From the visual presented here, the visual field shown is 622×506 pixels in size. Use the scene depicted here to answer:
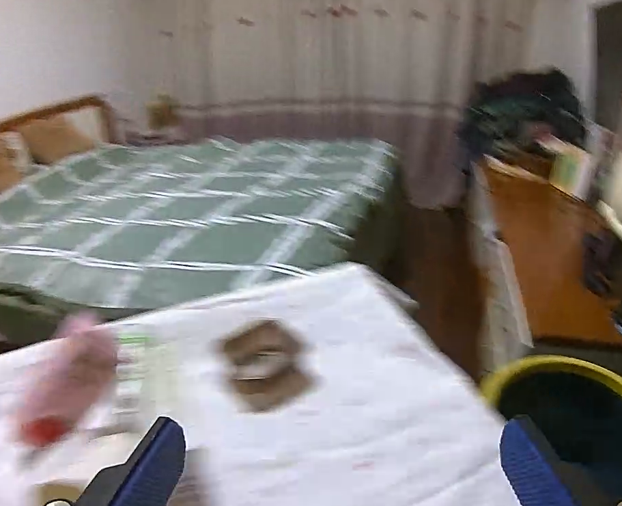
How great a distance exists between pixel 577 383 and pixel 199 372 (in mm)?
456

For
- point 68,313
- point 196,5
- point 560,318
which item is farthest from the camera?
point 196,5

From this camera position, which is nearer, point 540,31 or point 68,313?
point 68,313

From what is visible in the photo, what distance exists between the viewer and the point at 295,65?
299.7 centimetres

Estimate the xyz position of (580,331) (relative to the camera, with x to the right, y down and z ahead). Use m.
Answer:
(0.533, 0.141, 0.696)

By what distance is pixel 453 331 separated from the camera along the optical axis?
5.678 ft

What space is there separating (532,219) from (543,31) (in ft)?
6.953

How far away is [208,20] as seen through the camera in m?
2.993

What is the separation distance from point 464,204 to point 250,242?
2224mm

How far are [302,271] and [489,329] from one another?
2.111 ft

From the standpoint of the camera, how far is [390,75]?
9.342 ft

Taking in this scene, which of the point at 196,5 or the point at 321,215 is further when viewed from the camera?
the point at 196,5

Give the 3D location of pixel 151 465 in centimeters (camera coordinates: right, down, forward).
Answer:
(-4.1, 5.1, 8.9)

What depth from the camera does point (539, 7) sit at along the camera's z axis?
92.18 inches

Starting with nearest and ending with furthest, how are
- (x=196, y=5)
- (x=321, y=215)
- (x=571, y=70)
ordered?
(x=321, y=215), (x=571, y=70), (x=196, y=5)

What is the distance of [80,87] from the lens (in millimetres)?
2599

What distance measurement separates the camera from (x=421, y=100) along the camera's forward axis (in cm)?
284.7

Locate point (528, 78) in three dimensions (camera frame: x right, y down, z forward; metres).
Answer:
(1.332, -1.145, 2.232)

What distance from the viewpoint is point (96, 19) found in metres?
2.574

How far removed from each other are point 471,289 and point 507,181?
2.029ft

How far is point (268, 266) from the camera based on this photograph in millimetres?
945

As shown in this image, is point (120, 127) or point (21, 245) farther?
point (120, 127)

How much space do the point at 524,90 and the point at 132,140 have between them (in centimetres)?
297.0
